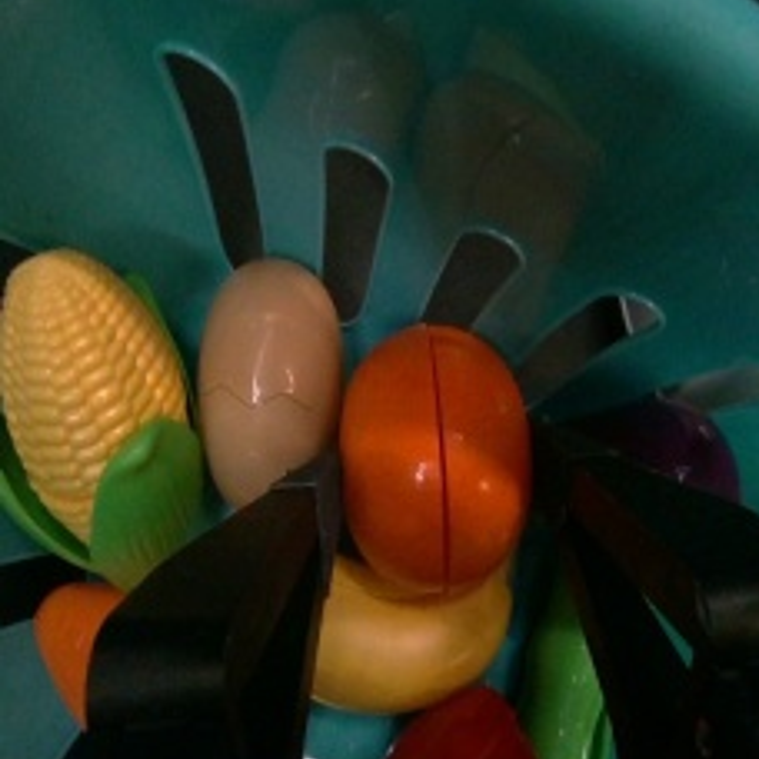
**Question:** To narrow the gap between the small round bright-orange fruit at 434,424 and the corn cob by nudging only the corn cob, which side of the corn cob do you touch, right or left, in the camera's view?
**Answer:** Left.

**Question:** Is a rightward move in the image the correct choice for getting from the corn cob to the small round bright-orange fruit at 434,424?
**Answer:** Yes.

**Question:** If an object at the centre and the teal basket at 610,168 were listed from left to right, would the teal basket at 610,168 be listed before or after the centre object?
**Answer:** After.

